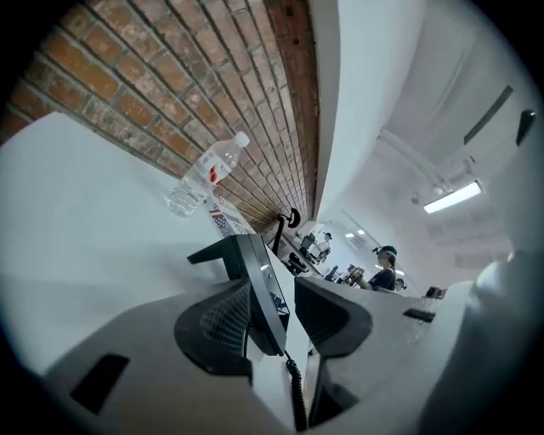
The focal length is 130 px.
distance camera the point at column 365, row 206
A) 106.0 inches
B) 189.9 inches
A)
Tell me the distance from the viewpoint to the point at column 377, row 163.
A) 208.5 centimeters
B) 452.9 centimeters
A)
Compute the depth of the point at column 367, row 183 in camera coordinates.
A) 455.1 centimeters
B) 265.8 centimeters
B)
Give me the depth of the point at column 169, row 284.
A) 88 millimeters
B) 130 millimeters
B)
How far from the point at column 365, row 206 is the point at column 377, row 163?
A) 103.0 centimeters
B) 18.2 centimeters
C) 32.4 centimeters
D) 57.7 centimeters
A)
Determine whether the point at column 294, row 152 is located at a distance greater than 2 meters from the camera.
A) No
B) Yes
A)
